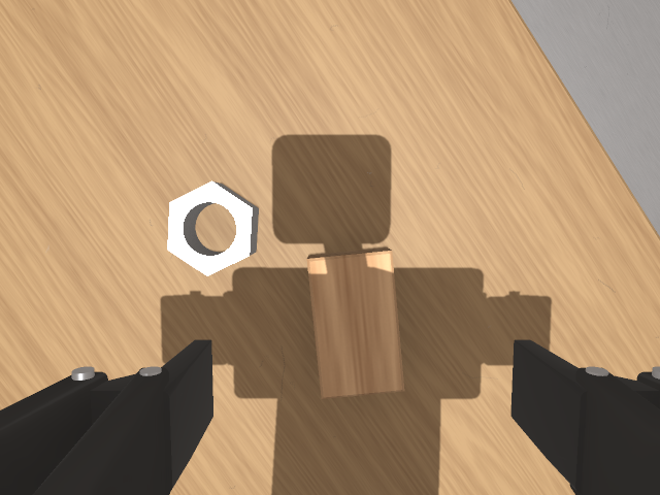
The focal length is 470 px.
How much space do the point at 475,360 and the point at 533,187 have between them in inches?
3.06

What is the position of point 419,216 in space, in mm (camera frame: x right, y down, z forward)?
(38, -13, 199)

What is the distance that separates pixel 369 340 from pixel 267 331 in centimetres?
4.6

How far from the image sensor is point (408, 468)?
20.8cm

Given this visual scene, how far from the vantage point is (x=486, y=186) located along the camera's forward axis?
0.650 feet

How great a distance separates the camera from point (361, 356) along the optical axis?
186 mm

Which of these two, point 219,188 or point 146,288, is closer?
point 219,188

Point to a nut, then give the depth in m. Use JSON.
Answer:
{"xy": [189, 239], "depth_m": 0.188}

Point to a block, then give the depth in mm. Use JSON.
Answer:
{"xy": [356, 323], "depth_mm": 185}

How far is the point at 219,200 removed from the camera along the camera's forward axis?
0.597 ft

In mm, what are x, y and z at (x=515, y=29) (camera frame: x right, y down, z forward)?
(76, -89, 193)

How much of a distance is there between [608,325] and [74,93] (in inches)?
9.68

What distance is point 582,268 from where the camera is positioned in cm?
20.1

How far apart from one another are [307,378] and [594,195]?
145mm

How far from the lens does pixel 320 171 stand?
0.198 meters

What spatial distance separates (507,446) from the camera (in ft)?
0.679

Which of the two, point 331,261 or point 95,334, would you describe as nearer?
point 331,261

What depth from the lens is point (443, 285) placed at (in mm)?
201
